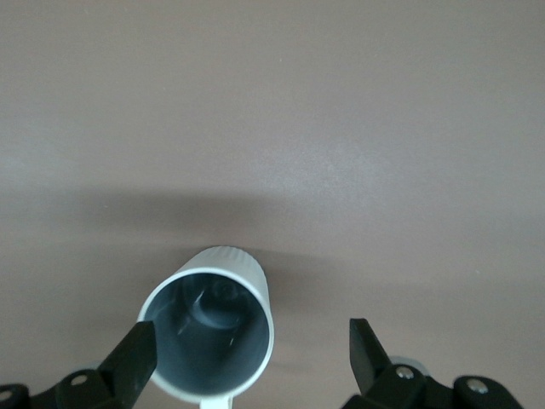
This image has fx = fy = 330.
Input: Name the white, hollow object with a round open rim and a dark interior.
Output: a cup
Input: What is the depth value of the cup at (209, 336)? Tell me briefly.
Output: Maybe 26.0 cm.
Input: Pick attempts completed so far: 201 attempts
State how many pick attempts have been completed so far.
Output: 201 attempts
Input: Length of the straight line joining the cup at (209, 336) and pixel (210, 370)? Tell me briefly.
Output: I get 4.4 cm.
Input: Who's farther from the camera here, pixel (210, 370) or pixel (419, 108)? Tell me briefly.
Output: Pixel (419, 108) lies farther out.
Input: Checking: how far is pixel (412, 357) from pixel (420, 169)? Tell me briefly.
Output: I get 16.8 cm.
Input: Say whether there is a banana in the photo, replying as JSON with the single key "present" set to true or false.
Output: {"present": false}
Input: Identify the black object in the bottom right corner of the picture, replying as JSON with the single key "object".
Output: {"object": "gripper finger"}
